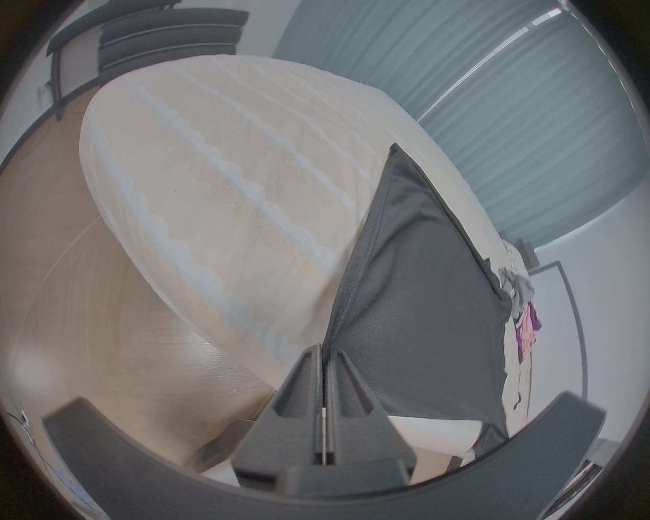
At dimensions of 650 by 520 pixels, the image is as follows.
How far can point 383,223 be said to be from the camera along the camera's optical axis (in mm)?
182

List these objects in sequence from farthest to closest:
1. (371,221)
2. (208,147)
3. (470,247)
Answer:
1. (470,247)
2. (371,221)
3. (208,147)

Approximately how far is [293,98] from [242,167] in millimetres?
221

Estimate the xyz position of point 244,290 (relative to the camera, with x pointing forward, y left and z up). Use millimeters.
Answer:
(113, 54, -21)

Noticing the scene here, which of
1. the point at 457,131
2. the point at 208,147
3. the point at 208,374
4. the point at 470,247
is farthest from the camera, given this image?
the point at 457,131

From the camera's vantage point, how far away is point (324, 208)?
0.558ft

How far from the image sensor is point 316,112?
0.807 feet

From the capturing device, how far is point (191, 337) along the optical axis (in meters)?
0.39

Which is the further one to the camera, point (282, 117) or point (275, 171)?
point (282, 117)

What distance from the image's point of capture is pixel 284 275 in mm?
128

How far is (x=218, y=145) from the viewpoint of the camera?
0.13 metres

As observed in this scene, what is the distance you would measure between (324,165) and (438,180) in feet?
1.46

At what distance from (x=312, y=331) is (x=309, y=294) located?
2.8 cm

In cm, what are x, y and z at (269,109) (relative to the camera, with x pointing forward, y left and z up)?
(19.0, 7.5, 20.7)

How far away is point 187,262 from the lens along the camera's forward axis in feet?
0.34

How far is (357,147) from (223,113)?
20.4 cm

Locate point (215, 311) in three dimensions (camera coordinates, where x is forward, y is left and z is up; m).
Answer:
(0.105, 0.073, -0.035)

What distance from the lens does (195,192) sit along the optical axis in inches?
4.47

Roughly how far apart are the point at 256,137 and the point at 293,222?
0.364ft

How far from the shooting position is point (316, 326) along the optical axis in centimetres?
12.5

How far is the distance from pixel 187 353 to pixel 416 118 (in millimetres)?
1928

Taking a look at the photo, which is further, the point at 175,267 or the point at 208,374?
the point at 208,374
